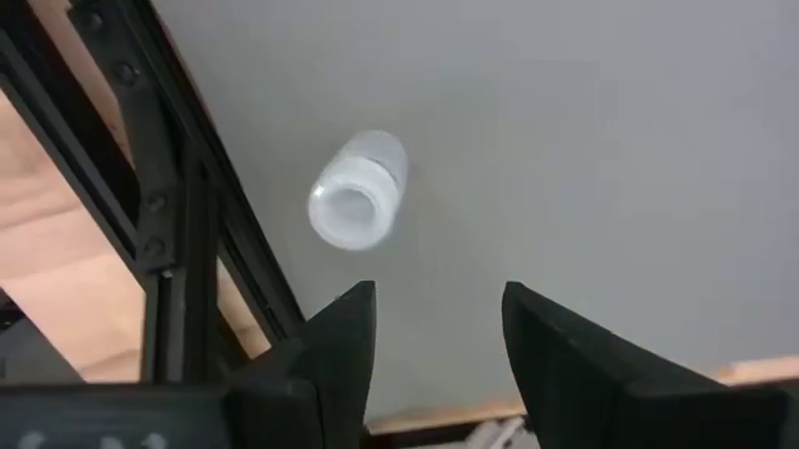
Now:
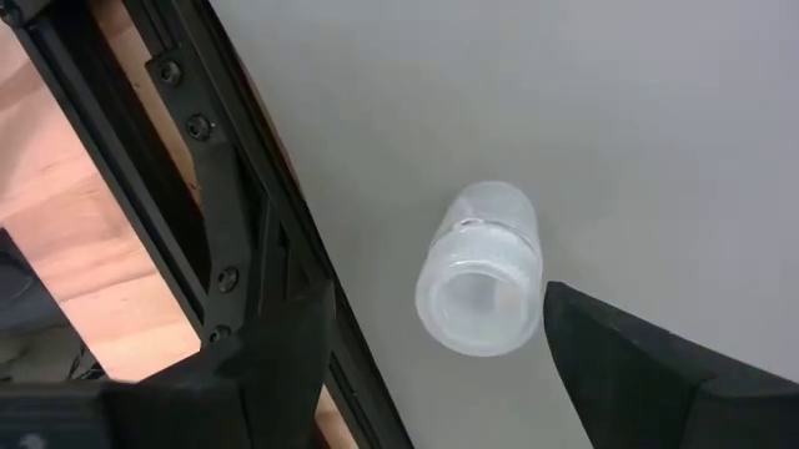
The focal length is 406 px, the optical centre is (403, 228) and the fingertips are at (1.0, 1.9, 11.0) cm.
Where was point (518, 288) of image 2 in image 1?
[380, 203]
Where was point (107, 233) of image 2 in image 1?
[21, 173]
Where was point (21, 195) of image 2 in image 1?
out of view
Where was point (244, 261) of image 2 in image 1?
[171, 186]
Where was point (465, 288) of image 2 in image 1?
[344, 199]
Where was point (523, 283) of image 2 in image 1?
[384, 201]
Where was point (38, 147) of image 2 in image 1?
out of view
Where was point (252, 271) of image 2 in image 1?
[179, 197]
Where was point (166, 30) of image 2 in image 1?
out of view
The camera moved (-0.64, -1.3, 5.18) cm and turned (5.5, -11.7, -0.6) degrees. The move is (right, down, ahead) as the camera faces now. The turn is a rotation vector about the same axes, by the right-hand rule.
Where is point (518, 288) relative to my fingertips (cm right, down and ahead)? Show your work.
Match in image 1: (380, 203)
Lens distortion: small
Corrected for the turn = (380, 203) rotated by (-5.5, 11.7, 0.6) degrees = (463, 242)
Shift in x = 463 - 518 = -55 px
Pixels from centre = 463 - 403 = 60 px
Depth = (focal length * move right - pixels from centre * move ahead) / shift = (406 * (-0.64) - 60 * 5.18) / (-55) = (-259.84 - 310.8) / (-55) = -570.64 / (-55) = 10.4 cm
Right of the camera = (x - centre x) * depth / focal length = (518 - 403) * 10.4 / 406 = 2.9 cm
Down from the camera = (y - centre y) * depth / focal length = (288 - 228) * 10.4 / 406 = 1.5 cm
Offset = (right, down, depth) - fingertips = (2.9, 1.5, 10.4) - (1.0, 1.9, 11.0) = (1.9, -0.4, -0.6) cm
Between the fingers? yes
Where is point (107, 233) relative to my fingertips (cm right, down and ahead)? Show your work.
Match in image 1: (21, 173)
Lens distortion: small
Corrected for the turn = (21, 173) rotated by (-5.5, 11.7, 0.6) degrees = (156, 215)
Shift in x = 156 - 107 = 49 px
Pixels from centre = 156 - 403 = -247 px
Depth = (focal length * move right - pixels from centre * move ahead) / shift = (406 * (-0.64) - (-247) * 5.18) / 49 = (-259.84 - (-1279.46)) / 49 = 1019.62 / 49 = 20.8 cm
Right of the camera = (x - centre x) * depth / focal length = (107 - 403) * 20.8 / 406 = -15.2 cm
Down from the camera = (y - centre y) * depth / focal length = (233 - 228) * 20.8 / 406 = 0.3 cm
Offset = (right, down, depth) - fingertips = (-15.2, 0.3, 20.8) - (1.0, 1.9, 11.0) = (-16.2, -1.6, 9.8) cm
Between the fingers? no
